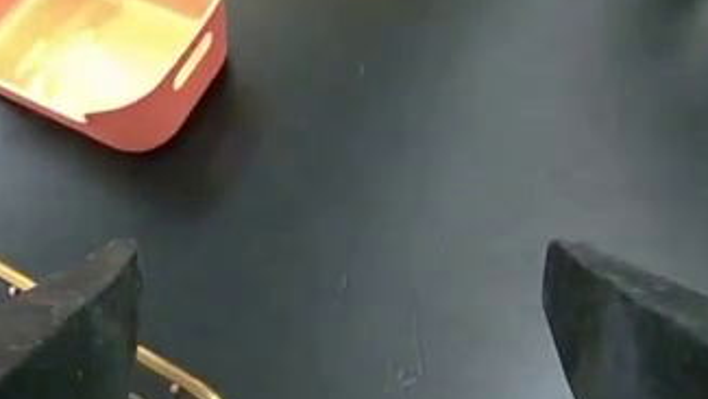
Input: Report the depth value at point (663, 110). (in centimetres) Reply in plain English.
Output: It's 35.4 centimeters away.
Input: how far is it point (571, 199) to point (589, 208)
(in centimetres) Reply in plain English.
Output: roughly 0.8 centimeters
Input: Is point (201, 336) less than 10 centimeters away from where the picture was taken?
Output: no
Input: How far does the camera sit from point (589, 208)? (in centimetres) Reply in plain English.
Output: Roughly 33.3 centimeters.
